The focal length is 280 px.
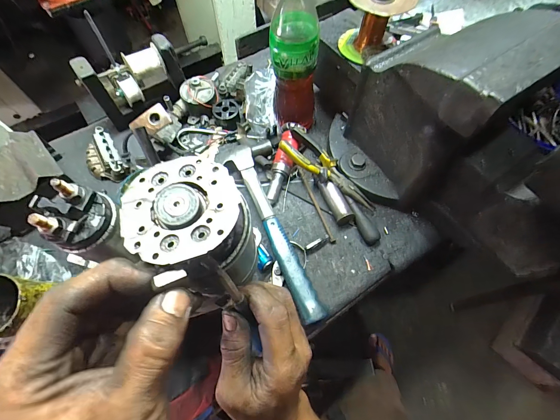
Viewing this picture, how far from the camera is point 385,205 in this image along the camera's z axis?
515 mm

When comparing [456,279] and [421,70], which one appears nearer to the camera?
[421,70]

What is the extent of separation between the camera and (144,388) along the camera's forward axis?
0.13 meters

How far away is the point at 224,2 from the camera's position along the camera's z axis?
68.9 centimetres

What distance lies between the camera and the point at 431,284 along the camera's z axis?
1.38m

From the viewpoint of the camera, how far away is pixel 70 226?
0.21 metres

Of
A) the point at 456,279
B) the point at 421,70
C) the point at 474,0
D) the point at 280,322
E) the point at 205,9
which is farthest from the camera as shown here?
the point at 456,279

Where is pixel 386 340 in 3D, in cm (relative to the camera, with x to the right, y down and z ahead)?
(44.3, 54.4, 117.1)

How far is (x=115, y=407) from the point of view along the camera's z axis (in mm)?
127

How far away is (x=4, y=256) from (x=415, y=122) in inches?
25.63

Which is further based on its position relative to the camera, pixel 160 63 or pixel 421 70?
pixel 160 63

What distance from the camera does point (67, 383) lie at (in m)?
0.13

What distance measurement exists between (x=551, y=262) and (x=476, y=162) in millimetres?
154

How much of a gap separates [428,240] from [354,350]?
0.90 meters

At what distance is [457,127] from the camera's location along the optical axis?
0.995 feet

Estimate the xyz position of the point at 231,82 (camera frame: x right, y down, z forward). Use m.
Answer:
(-0.105, -0.276, 0.606)

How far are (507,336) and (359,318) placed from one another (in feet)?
2.01

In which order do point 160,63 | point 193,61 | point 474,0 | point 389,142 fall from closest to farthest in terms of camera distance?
1. point 389,142
2. point 160,63
3. point 474,0
4. point 193,61

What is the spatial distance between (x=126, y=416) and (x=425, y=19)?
0.90 meters

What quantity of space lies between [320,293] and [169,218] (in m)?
0.34

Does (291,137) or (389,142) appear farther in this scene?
(291,137)

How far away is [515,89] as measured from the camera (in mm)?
261

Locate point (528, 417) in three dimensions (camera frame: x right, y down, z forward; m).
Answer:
(0.988, 0.828, 1.121)
